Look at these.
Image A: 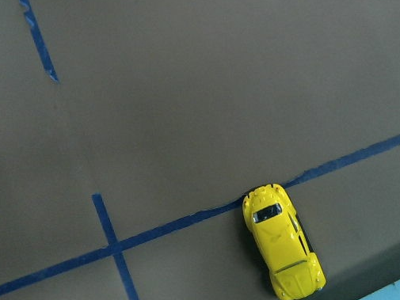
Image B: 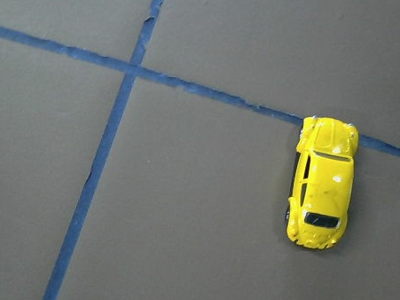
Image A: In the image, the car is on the right.
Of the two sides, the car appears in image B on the right.
